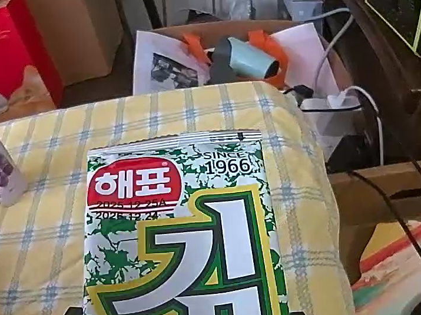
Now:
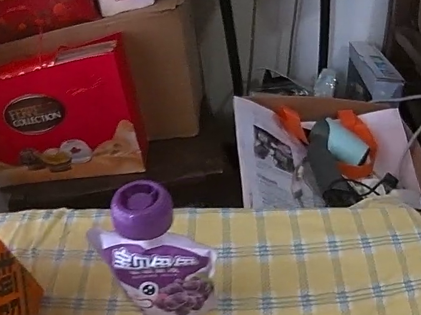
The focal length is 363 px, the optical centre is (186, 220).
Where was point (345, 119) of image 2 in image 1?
[254, 38]
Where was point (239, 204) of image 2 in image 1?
hidden
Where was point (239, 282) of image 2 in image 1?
[56, 165]
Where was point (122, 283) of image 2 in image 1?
out of view
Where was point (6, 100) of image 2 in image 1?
out of view
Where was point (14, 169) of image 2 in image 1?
out of view
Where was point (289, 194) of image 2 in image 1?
hidden
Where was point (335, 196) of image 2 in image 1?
hidden
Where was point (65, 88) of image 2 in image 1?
out of view
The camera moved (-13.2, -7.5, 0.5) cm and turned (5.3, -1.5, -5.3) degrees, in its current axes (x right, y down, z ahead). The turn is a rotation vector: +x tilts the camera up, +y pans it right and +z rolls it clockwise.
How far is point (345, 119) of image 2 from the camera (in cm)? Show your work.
Match in image 1: (254, 38)
Lens distortion: too large to triangulate
Estimated depth ≈ 61.3 cm
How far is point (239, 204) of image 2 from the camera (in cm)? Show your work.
Match in image 1: hidden, so can't triangulate
Estimated depth ≈ 66.3 cm
